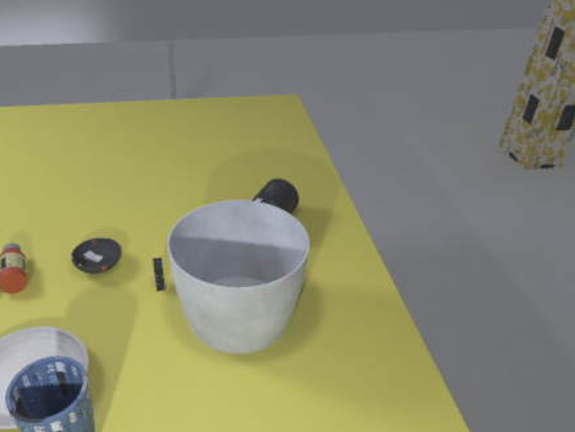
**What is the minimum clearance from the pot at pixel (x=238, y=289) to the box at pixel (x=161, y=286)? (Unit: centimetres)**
4.0

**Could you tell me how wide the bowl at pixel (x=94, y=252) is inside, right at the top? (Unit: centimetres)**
7.9

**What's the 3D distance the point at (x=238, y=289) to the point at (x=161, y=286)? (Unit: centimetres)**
23.7

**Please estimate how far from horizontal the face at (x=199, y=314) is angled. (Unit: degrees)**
82

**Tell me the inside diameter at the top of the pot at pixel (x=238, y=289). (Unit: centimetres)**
19.1

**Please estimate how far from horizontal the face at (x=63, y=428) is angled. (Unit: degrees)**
87

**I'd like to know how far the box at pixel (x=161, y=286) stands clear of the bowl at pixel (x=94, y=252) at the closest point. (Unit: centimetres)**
7.1

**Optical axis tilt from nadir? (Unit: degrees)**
55

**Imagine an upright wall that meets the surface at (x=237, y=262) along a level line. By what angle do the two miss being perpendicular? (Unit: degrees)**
79

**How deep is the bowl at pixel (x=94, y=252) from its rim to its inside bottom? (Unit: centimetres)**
2.3

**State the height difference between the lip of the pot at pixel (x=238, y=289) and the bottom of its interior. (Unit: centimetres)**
14.1

